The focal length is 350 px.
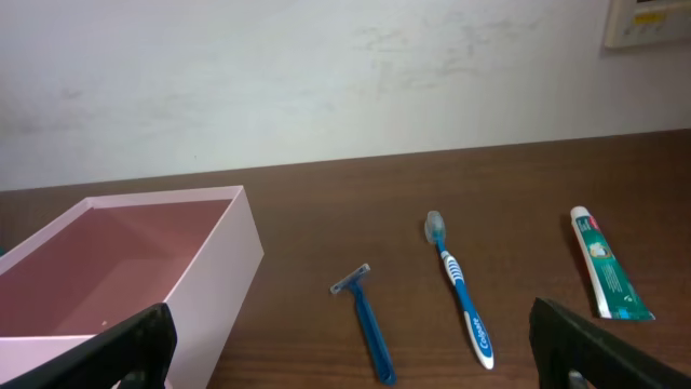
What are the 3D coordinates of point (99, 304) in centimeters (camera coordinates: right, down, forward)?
(-26.1, 11.9, 37.4)

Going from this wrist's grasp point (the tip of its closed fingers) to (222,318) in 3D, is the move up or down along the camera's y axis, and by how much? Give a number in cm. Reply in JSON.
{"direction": "down", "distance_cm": 7.7}

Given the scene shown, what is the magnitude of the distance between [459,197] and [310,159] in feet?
0.945

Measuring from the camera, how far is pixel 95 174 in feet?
2.295

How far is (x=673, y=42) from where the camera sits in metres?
0.509

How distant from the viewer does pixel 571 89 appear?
1.811 ft

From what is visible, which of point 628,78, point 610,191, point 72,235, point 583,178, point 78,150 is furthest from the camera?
point 78,150

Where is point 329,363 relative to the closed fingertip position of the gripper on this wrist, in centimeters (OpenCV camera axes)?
(-1.0, 10.1, 18.3)

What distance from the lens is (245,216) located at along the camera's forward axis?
1.233 ft

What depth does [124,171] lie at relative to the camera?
69.1cm

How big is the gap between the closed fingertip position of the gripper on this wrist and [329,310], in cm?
24.4

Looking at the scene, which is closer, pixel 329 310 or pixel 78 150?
pixel 329 310

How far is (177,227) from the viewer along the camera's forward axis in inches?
15.89

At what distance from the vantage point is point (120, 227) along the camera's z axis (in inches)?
15.94

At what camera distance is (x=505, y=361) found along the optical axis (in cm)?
25.9

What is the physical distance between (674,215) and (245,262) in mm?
468

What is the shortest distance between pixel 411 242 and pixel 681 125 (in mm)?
530

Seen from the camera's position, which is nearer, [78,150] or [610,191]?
[610,191]

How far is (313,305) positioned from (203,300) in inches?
3.99

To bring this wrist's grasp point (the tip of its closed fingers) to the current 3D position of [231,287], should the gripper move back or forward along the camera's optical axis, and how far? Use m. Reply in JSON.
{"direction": "forward", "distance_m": 0.238}

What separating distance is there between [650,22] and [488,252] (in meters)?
0.432

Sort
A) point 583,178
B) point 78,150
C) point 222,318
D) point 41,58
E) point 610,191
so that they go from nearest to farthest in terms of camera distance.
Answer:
point 222,318 → point 610,191 → point 583,178 → point 41,58 → point 78,150

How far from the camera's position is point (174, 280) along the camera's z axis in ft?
1.296

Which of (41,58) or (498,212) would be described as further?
(41,58)

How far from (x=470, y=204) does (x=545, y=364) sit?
1.274 ft

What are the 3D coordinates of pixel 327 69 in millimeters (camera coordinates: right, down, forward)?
(-24, -201, 569)

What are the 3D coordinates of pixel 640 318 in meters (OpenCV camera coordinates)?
(0.230, 0.096, 0.267)
